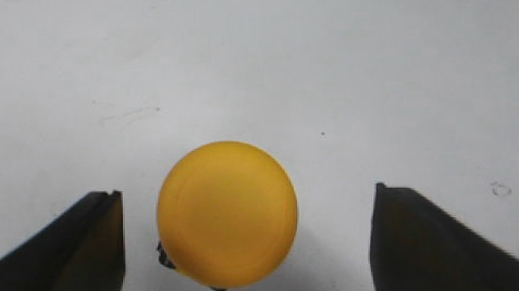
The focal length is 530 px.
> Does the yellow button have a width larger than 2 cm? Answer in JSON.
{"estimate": true}
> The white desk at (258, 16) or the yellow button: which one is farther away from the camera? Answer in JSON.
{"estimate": "white desk"}
